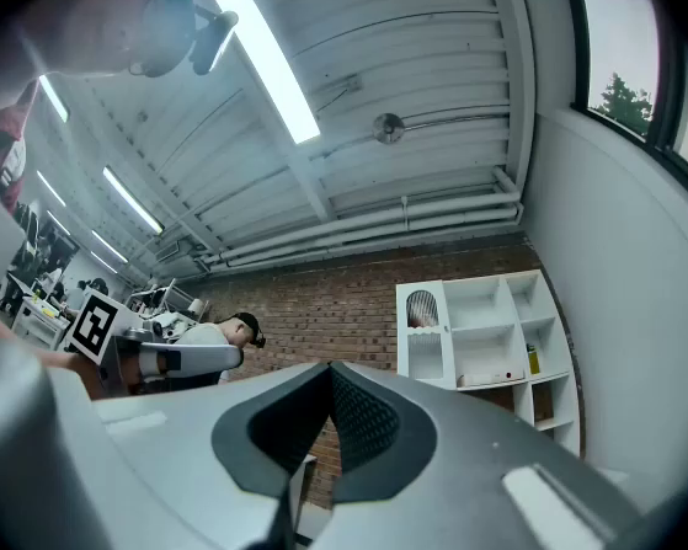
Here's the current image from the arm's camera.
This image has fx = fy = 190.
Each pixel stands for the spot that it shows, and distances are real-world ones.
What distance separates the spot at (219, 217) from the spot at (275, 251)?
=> The distance separating the spot at (219, 217) and the spot at (275, 251) is roughly 3.5 ft.
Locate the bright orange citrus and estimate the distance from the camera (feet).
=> No bright orange citrus in view, so I can't say.
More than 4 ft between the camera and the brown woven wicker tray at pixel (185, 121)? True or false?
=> I can't find the brown woven wicker tray in this picture.
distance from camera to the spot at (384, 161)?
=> The distance from the camera to the spot at (384, 161) comes out to 4.9 ft.
